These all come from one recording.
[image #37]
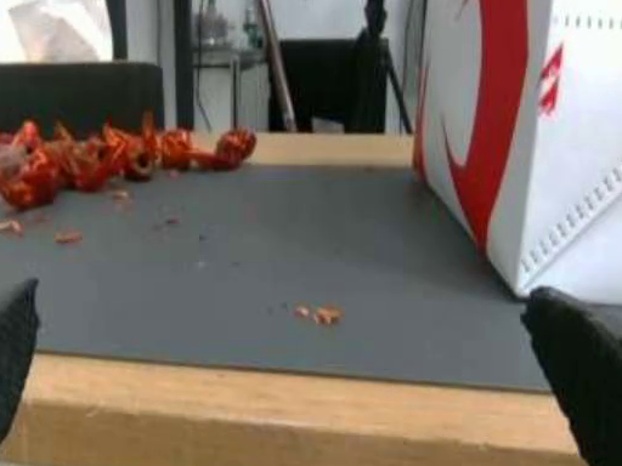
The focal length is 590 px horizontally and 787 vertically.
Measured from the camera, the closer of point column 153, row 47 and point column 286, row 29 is point column 153, row 47.
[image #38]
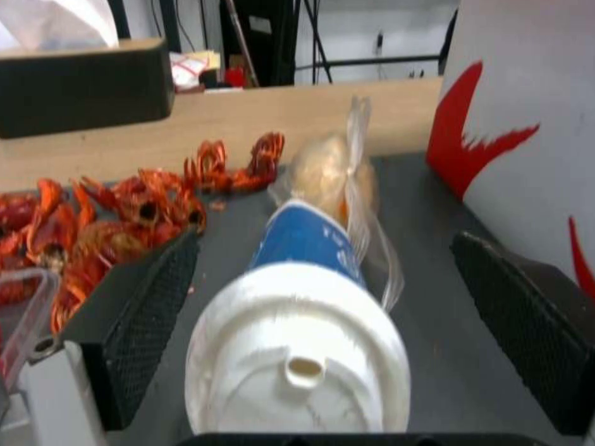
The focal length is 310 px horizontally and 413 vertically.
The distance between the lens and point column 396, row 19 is 2353 millimetres.
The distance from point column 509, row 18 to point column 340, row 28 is 2355 millimetres.
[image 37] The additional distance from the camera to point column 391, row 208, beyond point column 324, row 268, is 127 millimetres.
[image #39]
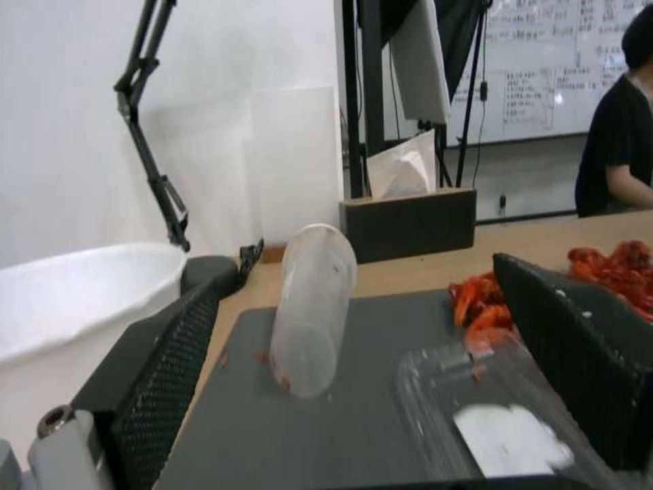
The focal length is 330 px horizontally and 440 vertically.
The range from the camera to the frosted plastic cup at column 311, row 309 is 291 millimetres.
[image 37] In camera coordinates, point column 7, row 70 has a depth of 740 millimetres.
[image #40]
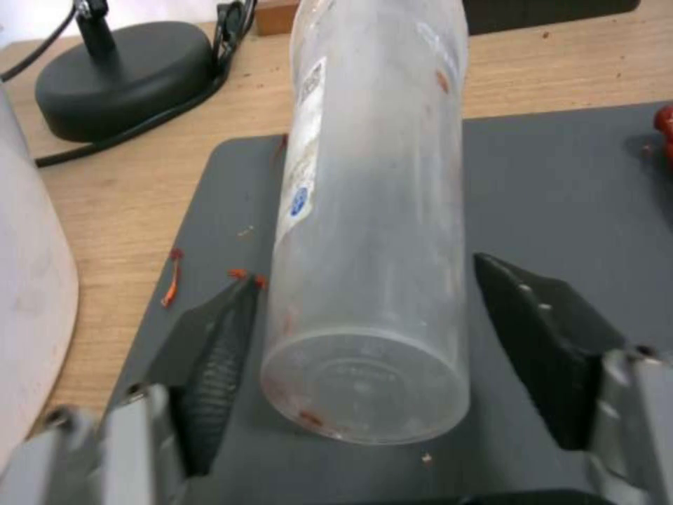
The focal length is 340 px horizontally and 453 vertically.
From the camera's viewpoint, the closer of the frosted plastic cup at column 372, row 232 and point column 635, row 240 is the frosted plastic cup at column 372, row 232.
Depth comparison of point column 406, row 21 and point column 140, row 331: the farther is point column 140, row 331.
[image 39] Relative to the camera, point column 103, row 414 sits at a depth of 67 millimetres.
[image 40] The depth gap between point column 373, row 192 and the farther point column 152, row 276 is 90 millimetres.
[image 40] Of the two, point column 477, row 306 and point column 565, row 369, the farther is point column 477, row 306.
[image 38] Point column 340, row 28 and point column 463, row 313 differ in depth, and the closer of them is point column 463, row 313.
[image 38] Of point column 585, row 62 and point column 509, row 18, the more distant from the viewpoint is point column 509, row 18.
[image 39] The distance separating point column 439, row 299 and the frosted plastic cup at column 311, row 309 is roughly 207 millimetres.
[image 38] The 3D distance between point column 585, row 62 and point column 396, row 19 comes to 2527 millimetres.
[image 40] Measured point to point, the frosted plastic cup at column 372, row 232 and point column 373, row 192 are 11 millimetres apart.
